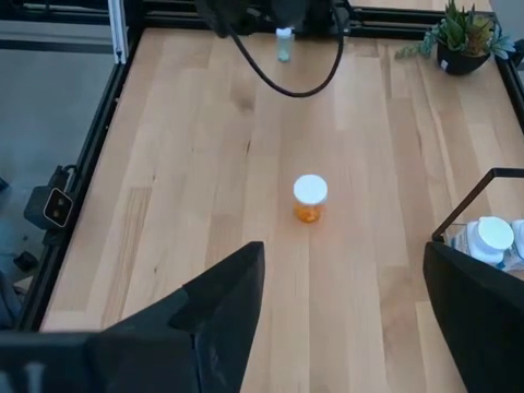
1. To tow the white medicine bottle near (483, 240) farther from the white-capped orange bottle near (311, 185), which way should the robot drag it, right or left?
right
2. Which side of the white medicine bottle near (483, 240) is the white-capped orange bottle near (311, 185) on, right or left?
left
